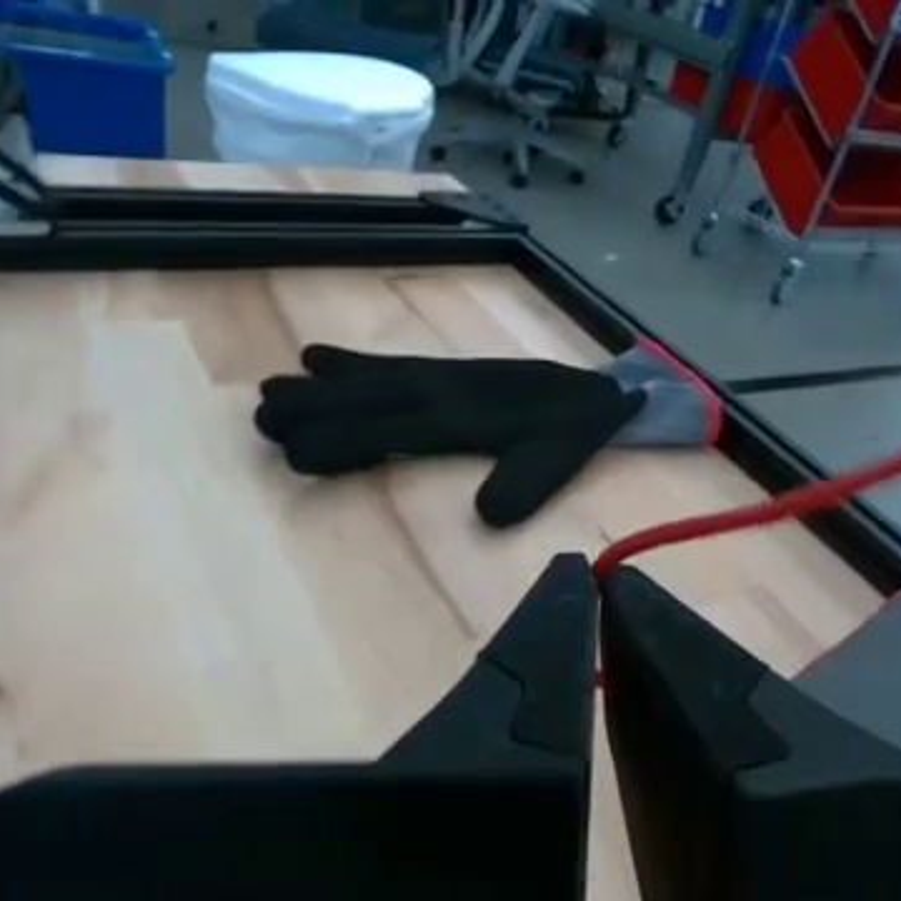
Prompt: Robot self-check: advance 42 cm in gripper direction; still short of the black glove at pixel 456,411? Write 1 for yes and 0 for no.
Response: 0

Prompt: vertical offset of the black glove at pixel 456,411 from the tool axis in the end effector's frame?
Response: down: 5.4 cm

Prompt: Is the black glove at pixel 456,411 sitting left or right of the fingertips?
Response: left

